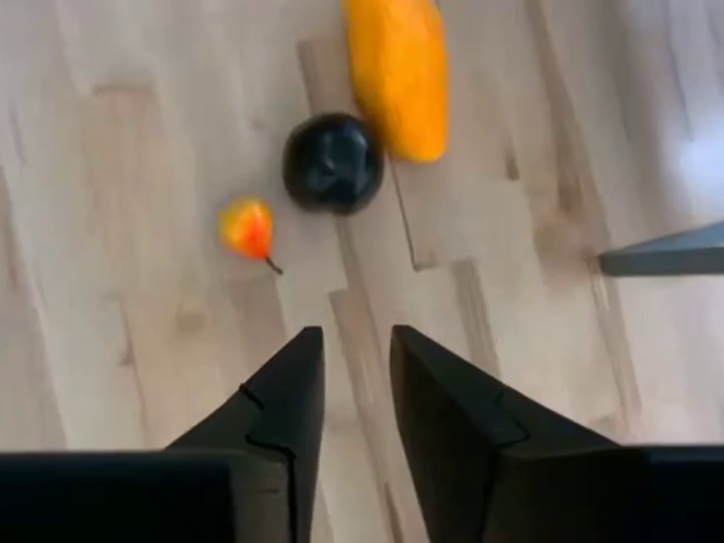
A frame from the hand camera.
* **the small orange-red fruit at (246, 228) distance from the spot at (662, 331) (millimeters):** 300
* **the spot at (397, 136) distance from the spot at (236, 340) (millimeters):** 150
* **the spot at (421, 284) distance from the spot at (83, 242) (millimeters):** 202
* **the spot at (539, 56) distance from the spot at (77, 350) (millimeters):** 347
